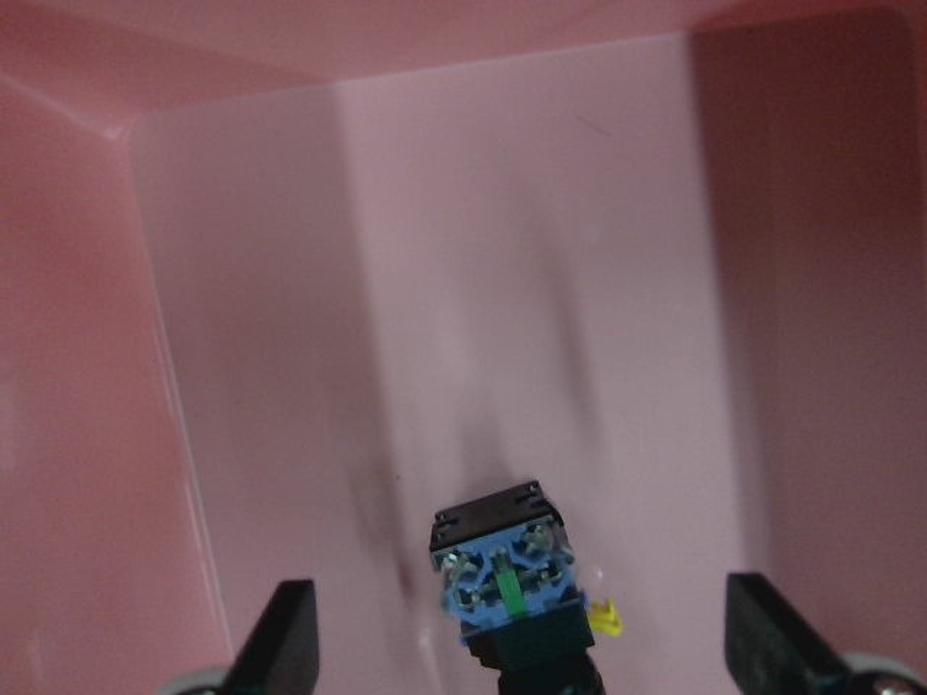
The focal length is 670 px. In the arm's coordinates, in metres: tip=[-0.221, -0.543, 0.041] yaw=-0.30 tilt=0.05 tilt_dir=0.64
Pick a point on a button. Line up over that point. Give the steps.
Button: at (507, 579)
Spot straight below the gripper: (511, 569)
Error right in the picture ~ -0.001 m
Error up in the picture ~ -0.003 m
Picture right, in the arm's axes = (cos(yaw), sin(yaw)) = (cos(-0.30), sin(-0.30)) = (0.955, -0.296)
Picture up, in the arm's axes = (-sin(yaw), cos(yaw)) = (0.296, 0.955)
Move = error right * picture right + error up * picture up = -0.001 * (0.955, -0.296) + (-0.003) * (0.296, 0.955) = (-0.002, -0.003) m
New position = tip + move = (-0.221, -0.543) + (-0.002, -0.003) = (-0.223, -0.546) m
Length of the move = sqrt((-0.002)**2 + (-0.003)**2) = 0.004 m
Lined up before the move (within 0.02 m)? 0.004 < 0.02, so yes
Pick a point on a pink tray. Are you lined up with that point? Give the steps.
Pink tray: at (86, 364)
Spot straight below the gripper: (511, 569)
Error right in the picture ~ -0.100 m
Error up in the picture ~ 0.057 m
Picture right, in the arm's axes = (cos(yaw), sin(yaw)) = (cos(-0.30), sin(-0.30)) = (0.955, -0.296)
Picture up, in the arm's axes = (-sin(yaw), cos(yaw)) = (0.296, 0.955)
Move = error right * picture right + error up * picture up = -0.100 * (0.955, -0.296) + 0.057 * (0.296, 0.955) = (-0.079, 0.084) m
New position = tip + move = (-0.221, -0.543) + (-0.079, 0.084) = (-0.300, -0.459) m
Length of the move = sqrt((-0.079)**2 + 0.084**2) = 0.115 m
Lined up (within 0.02 m)? 0.115 >= 0.02, so no
